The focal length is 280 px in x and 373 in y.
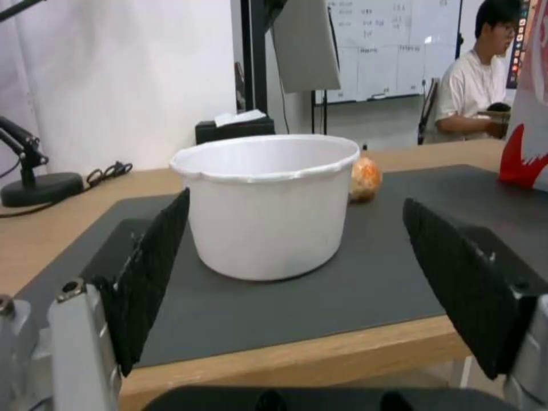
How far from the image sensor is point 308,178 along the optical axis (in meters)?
0.258

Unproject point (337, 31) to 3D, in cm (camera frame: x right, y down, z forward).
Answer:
(62.4, -129.0, 271.7)

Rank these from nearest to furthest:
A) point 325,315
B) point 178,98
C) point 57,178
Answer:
point 325,315 → point 57,178 → point 178,98

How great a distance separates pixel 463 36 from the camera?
293.4cm

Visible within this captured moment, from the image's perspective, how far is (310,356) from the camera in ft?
0.737

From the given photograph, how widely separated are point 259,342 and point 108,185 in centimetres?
58.4

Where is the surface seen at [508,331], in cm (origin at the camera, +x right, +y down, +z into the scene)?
(6.4, 2.6, 7.5)

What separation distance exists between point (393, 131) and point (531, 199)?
9.759 feet

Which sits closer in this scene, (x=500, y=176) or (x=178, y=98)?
(x=500, y=176)

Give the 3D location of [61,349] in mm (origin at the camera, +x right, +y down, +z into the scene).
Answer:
(-51, 26, 65)

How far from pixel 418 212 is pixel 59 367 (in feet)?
0.409

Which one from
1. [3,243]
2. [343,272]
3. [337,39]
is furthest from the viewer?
[337,39]

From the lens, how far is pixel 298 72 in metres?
1.931

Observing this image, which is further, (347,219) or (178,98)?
(178,98)

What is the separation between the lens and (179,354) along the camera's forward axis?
227 millimetres

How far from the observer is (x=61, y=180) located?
0.600 metres

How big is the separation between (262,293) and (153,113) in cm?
63.2

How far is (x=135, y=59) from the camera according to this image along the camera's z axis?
2.392ft

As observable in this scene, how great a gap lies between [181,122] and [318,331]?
0.669 m

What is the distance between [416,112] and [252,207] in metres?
3.454

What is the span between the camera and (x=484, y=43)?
1.821m

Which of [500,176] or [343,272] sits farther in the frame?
[500,176]

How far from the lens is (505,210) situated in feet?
1.376
